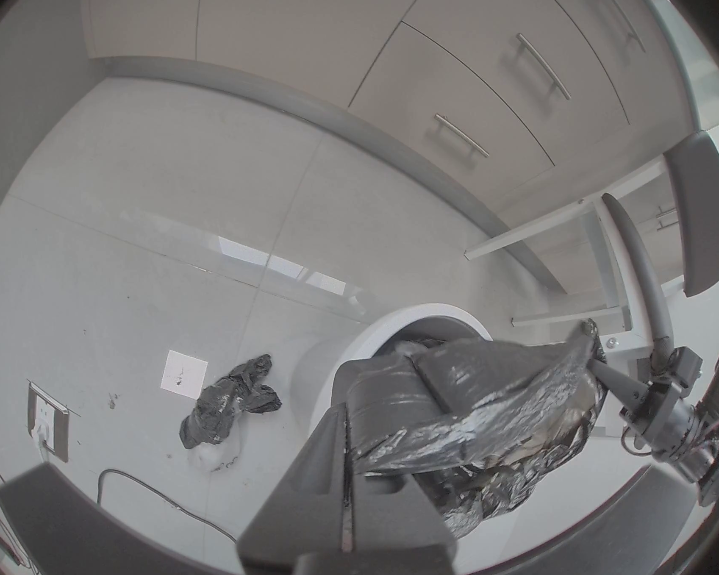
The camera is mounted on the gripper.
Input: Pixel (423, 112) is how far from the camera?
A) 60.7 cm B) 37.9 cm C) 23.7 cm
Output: B
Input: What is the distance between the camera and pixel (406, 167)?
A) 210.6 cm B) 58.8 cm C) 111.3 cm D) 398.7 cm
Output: B
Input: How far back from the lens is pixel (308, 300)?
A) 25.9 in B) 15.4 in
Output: B
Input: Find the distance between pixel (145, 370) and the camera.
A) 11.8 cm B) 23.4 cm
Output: B
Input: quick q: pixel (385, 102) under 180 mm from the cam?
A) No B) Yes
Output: A
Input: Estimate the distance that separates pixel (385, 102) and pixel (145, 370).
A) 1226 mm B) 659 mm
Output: B
